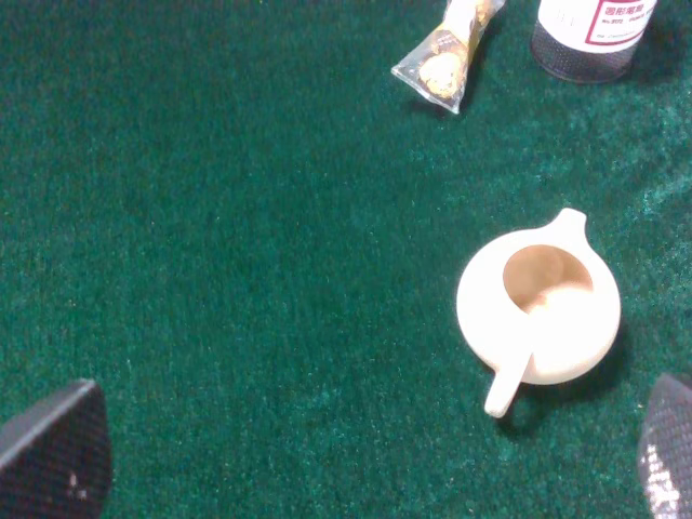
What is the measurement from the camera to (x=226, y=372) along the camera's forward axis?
1.263 ft

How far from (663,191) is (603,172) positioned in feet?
0.13

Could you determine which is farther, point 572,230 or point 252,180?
point 252,180

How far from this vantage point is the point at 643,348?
39.2 cm

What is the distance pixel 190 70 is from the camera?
1.715 ft

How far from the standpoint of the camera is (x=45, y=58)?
53.0 cm

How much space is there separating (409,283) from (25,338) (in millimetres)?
235

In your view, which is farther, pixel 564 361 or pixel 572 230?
pixel 572 230

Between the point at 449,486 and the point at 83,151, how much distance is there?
0.34 metres

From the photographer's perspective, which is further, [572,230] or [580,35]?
[580,35]

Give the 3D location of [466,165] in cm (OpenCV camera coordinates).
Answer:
(8.2, -7.0, 46.8)

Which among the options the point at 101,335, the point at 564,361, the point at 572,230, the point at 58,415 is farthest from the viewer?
the point at 101,335

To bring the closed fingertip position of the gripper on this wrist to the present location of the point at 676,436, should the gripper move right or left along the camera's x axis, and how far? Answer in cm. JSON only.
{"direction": "right", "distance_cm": 5.1}

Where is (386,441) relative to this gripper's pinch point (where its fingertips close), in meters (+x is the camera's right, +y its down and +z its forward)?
(0.016, 0.068, 0.239)

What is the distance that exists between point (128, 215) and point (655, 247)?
1.150 ft

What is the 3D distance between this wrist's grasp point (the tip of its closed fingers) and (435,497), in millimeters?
245

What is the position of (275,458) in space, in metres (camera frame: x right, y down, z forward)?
(-0.042, 0.106, 0.358)

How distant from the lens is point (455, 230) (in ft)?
1.44

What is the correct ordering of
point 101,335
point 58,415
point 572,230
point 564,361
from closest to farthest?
point 58,415
point 564,361
point 572,230
point 101,335

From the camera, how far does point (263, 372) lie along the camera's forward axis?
38.5 centimetres

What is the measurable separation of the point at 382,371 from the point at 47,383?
0.636 ft

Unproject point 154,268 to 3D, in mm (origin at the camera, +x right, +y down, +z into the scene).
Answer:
(-127, 3, 423)

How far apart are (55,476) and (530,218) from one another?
15.09 inches

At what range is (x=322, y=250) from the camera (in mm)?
430

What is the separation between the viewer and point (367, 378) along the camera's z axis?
38.2cm

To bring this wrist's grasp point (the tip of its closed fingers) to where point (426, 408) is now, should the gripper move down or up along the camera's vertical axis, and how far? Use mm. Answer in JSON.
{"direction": "down", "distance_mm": 52}

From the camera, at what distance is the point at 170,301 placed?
411 mm
